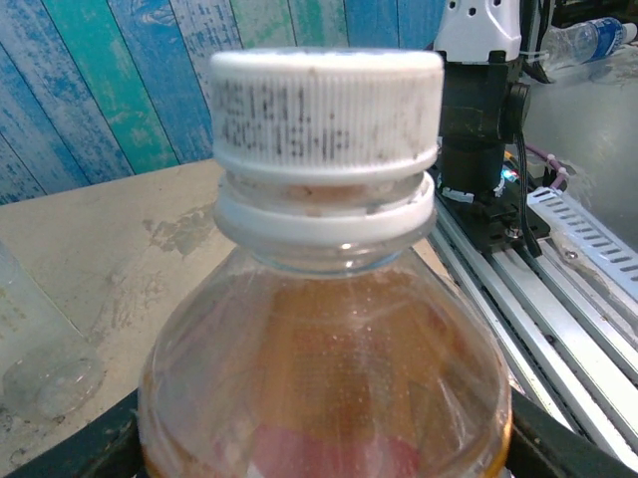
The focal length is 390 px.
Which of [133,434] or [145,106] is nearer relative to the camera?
[133,434]

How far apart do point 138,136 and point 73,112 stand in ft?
0.321

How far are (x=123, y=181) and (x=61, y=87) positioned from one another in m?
0.164

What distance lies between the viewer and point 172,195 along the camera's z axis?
54.5 centimetres

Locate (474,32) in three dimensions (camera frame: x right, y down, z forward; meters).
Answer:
(0.123, -0.166, 0.309)

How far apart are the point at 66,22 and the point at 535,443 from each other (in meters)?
0.697

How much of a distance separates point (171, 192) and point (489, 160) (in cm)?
41.6

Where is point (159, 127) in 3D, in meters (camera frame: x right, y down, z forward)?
(-0.267, -0.185, 0.643)

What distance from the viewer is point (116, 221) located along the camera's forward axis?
1.693 feet

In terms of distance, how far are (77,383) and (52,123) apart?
0.481 meters

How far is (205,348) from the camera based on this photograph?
6.1 centimetres

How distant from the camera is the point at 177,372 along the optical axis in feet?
0.202

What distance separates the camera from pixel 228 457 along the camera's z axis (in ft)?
0.164

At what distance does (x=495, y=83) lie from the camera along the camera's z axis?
314 millimetres

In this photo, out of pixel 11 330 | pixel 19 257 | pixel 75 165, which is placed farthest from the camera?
pixel 75 165

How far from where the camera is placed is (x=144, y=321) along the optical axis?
36.4 cm

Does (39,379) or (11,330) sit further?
(39,379)

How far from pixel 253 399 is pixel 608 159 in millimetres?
540

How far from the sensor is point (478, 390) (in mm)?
60

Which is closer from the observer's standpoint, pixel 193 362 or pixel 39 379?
pixel 193 362

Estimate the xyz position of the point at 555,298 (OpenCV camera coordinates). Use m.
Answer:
(0.190, 0.047, 0.311)

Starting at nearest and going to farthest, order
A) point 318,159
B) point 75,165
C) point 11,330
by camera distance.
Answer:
point 318,159
point 11,330
point 75,165

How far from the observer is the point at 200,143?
2.200ft
